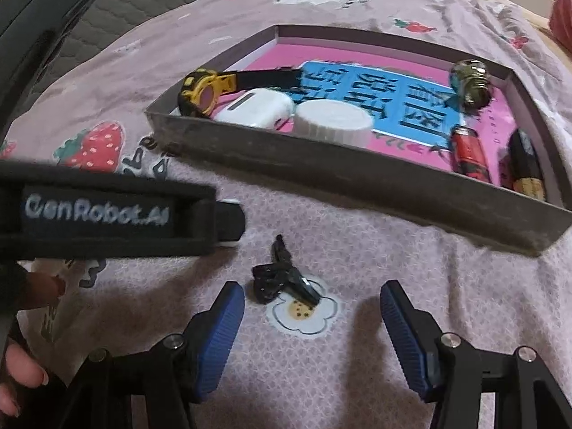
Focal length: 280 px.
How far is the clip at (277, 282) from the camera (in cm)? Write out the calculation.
True span ≈ 2.6 cm
Endpoints: (255, 298), (298, 269)
Apparent span = √((298 - 255)² + (298 - 269)²) = 52 px
Distance = focal length × true span / apparent span = 280 × 2.6 / 52 = 14.0 cm
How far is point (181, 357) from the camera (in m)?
0.069
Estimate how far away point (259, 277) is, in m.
0.133
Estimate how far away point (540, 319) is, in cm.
10.1
